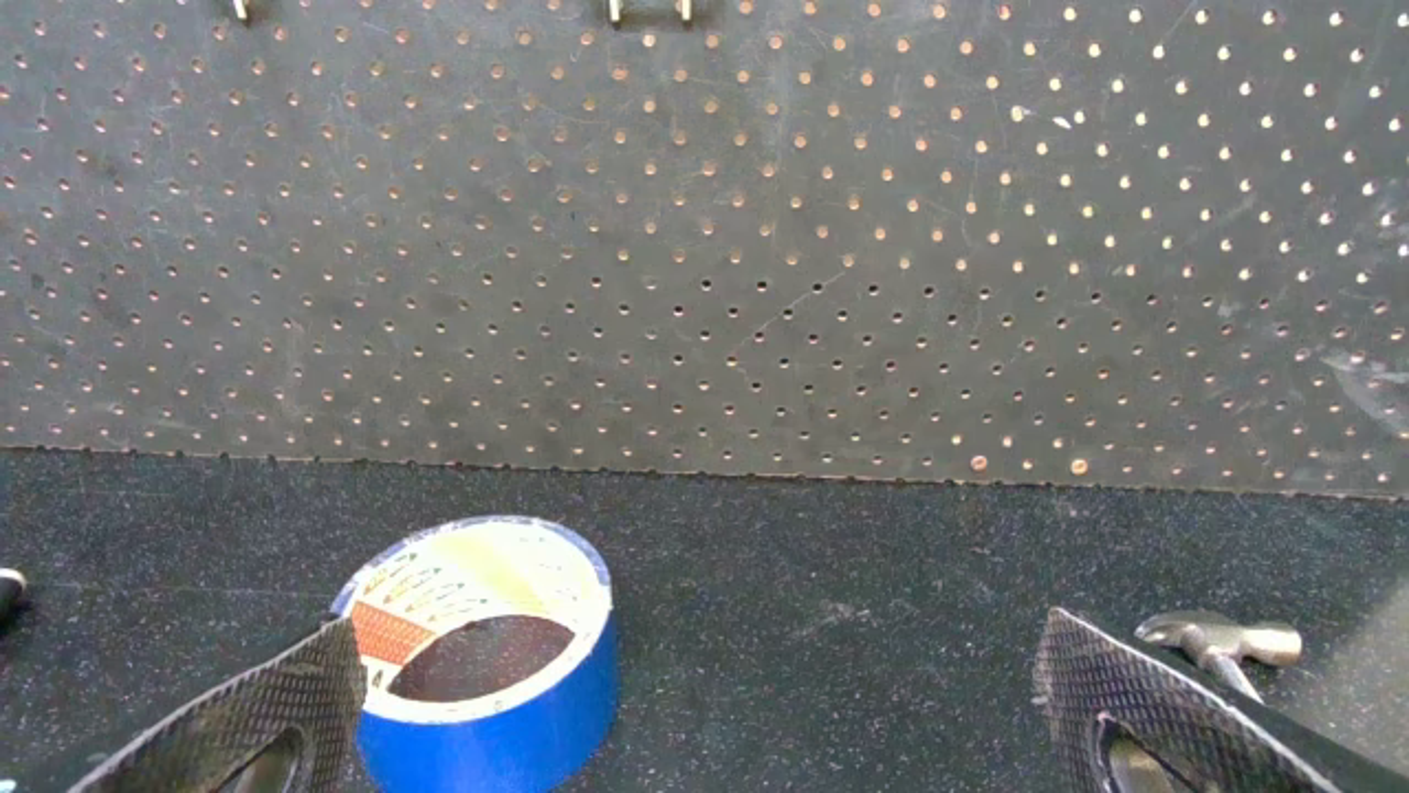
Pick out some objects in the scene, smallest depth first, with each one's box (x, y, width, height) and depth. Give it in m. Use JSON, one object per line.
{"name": "blue tape roll", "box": [332, 515, 287, 278], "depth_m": 0.221}
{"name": "hammer", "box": [1136, 610, 167, 93], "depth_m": 0.279}

